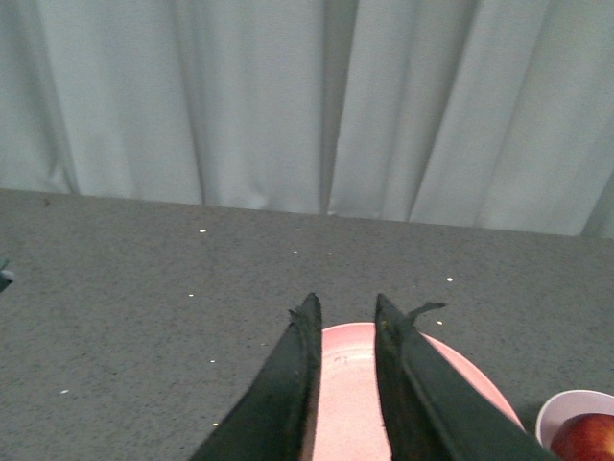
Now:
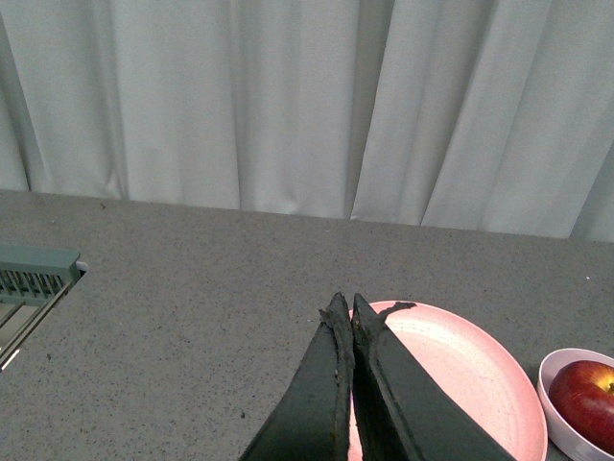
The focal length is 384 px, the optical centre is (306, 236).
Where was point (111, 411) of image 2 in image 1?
out of view
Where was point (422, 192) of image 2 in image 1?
[409, 184]
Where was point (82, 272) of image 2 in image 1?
[9, 282]
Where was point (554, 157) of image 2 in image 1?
[565, 142]
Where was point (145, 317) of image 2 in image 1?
[68, 341]
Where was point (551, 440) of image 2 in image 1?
out of view
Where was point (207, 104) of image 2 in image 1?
[153, 83]
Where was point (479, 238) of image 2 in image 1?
[474, 237]
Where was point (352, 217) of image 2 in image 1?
[329, 212]
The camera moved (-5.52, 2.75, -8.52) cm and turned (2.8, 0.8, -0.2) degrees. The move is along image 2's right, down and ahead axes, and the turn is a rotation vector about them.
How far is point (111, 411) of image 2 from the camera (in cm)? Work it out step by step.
In image 1: out of view, so can't triangulate
Depth ≈ 36.8 cm
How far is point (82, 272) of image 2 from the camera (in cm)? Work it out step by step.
In image 1: (9, 282)
Lens distortion: small
Without the rotation = (9, 282) rotated by (-2.8, -0.8, 0.2) degrees = (-2, 301)
Parallax in x = -2 - 82 = -84 px
Pixels from centre = -2 - 306 = -308 px
Depth = (focal length × move right - pixels from centre × move ahead) / parallax = (384 × (-5.52) - (-308) × (-8.52)) / (-84) = (-2119.68 - 2624.16) / (-84) = -4743.84 / (-84) = 56.5 cm
